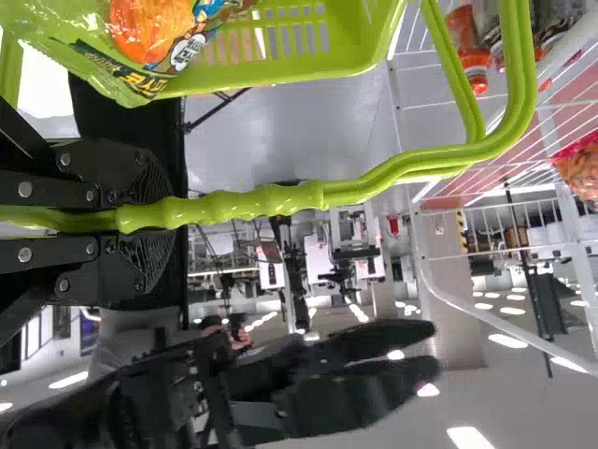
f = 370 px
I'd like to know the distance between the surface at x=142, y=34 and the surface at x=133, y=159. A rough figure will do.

approx 4 inches

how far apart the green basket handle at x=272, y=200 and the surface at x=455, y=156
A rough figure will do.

roughly 4 inches

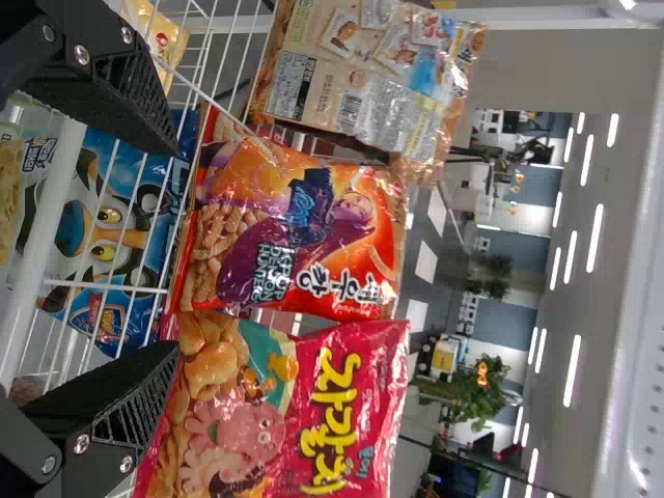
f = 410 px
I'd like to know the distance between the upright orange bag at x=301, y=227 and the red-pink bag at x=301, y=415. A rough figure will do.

approx 6 inches

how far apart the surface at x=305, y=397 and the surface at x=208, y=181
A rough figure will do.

roughly 8 inches

